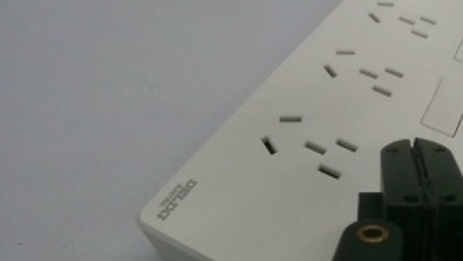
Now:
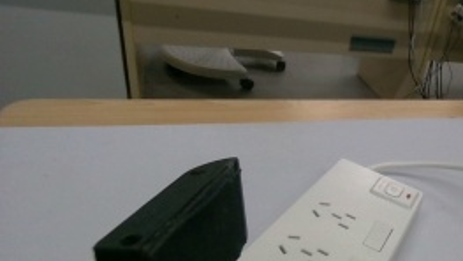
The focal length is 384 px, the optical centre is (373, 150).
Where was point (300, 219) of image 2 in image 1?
[351, 27]
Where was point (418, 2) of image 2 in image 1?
out of view
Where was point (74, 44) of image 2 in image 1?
out of view
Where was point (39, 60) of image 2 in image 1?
out of view
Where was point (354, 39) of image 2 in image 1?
out of view
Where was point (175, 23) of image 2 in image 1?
out of view
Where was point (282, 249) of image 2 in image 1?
[329, 71]
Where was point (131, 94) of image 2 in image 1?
out of view
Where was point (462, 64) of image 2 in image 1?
out of view
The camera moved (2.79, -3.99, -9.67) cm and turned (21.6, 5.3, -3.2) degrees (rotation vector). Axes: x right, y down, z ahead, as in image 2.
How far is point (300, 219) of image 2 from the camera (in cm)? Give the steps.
Match in image 1: (351, 27)
Lens distortion: small
With the camera's turn undone = (351, 27) rotated by (-21.6, -5.3, 3.2) degrees = (319, 173)
Disparity in y = 173 - 219 = -46 px
Pixels from centre = 173 - 150 = 23 px
Depth = (focal length × move down - pixels from centre × move ahead) / disparity = (384 × (-3.99) - 23 × (-9.67)) / (-46) = (-1532.16 - (-222.41)) / (-46) = -1309.75 / (-46) = 28.5 cm
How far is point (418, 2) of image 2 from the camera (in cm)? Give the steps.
Match in image 1: out of view, so can't triangulate
Depth by eye ≈ 161.8 cm
